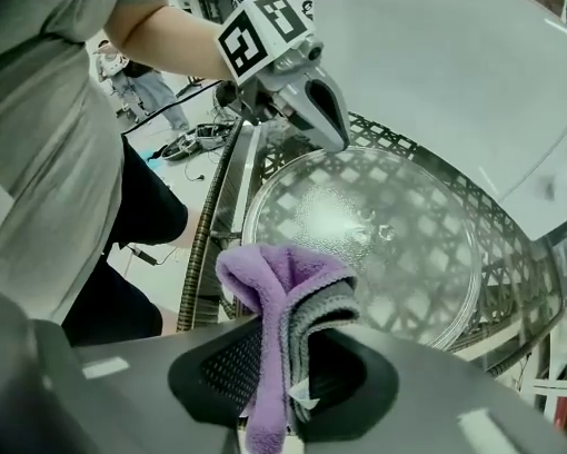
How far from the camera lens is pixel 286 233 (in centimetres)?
18.8

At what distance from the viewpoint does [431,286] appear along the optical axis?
0.14m

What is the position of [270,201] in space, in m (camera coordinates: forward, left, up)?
(0.209, 0.016, 0.031)

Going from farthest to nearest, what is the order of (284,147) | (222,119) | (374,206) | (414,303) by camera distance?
1. (222,119)
2. (284,147)
3. (374,206)
4. (414,303)

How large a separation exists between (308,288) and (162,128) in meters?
2.86

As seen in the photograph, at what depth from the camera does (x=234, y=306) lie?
170 millimetres

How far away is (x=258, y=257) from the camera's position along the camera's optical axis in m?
0.11

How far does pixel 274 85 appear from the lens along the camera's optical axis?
14.6cm

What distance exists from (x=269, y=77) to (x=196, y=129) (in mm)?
1739

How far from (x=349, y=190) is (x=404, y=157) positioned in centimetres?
12.8

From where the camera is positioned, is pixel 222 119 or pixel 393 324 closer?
pixel 393 324

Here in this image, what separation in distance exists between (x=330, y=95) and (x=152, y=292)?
1.33 m

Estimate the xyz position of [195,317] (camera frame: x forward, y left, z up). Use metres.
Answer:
(0.148, 0.091, -0.092)

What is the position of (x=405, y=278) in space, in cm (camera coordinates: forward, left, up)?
(14.7, -12.7, -5.4)

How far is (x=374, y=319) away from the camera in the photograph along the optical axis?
141 mm

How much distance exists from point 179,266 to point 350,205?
1.11m

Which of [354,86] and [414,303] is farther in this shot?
[354,86]

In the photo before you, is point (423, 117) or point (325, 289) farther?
point (423, 117)

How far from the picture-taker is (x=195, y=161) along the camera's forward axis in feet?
4.59

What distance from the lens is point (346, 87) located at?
0.22 meters

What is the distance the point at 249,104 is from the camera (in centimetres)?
17.6

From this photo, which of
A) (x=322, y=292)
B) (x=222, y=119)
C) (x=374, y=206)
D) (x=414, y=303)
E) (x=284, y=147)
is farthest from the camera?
(x=222, y=119)

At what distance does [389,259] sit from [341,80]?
284 millimetres
